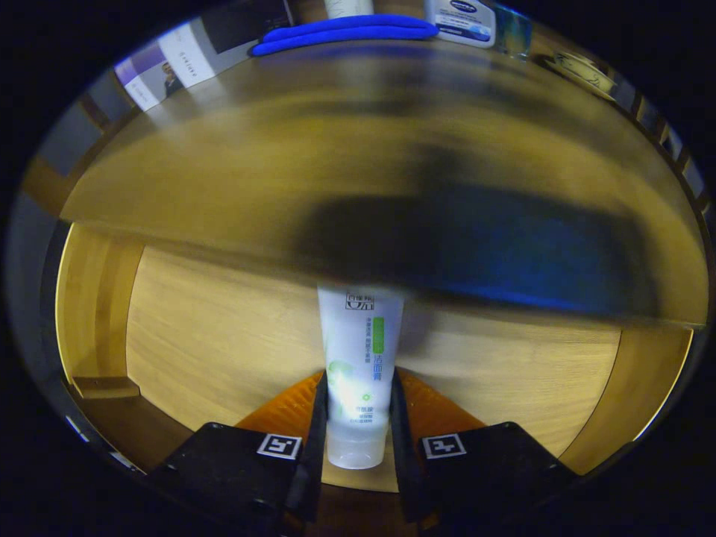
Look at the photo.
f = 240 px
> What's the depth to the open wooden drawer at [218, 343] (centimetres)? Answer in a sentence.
That's 16.6 centimeters.
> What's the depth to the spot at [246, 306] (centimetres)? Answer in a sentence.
That's 17.0 centimeters.
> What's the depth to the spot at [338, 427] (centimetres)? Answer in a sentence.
That's 10.9 centimeters.
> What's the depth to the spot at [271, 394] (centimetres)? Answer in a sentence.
That's 14.9 centimeters.
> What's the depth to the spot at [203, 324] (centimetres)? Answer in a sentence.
That's 17.2 centimeters.
